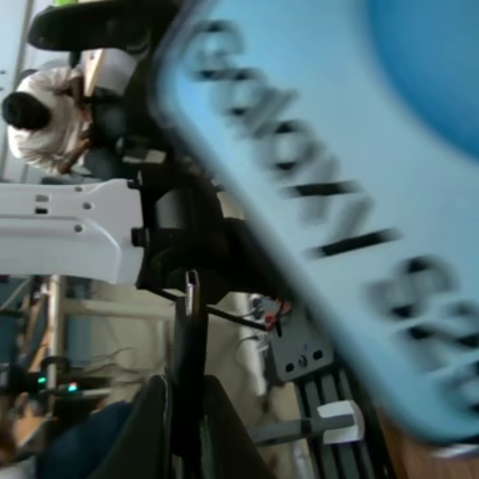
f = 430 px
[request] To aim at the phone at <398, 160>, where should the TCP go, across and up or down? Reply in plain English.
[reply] About 2.5 centimeters right and 5.8 centimeters up.
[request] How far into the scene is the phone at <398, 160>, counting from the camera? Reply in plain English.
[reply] Roughly 5.1 centimeters from the viewpoint.
